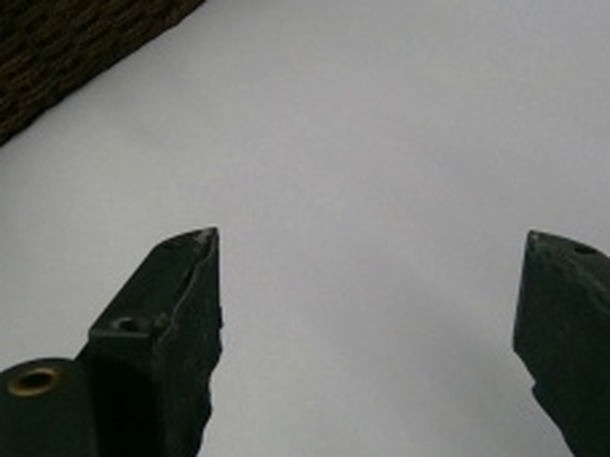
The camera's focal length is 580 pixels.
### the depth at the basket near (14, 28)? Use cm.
It's 36.2 cm away.

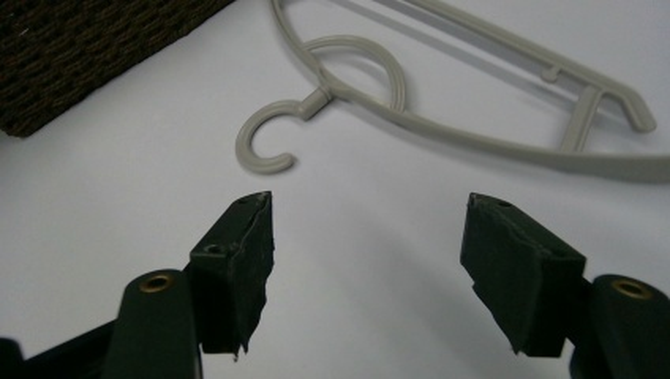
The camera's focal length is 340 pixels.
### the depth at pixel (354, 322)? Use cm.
It's 17.6 cm away.

